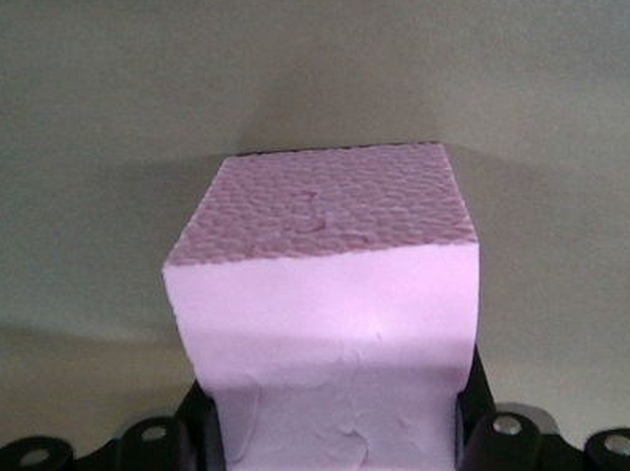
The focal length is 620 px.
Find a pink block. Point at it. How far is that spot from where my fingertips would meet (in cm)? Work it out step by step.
Where the fingertips would meet: at (345, 370), depth ≈ 16.4 cm
Pink block: at (321, 271), depth ≈ 11.6 cm
Forward = object depth - fingertip depth = 11.6 - 16.4 = -4.8 cm
Right of the fingertips ≈ -0.1 cm
Down from the fingertips ≈ -3.6 cm
Total distance = √(forward² + right² + down²) = √((-4.8)² + (-0.1)² + (-3.6)²) = 6.0 cm
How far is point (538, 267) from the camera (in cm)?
18.4
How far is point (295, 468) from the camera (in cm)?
13.3
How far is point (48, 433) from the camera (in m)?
0.208
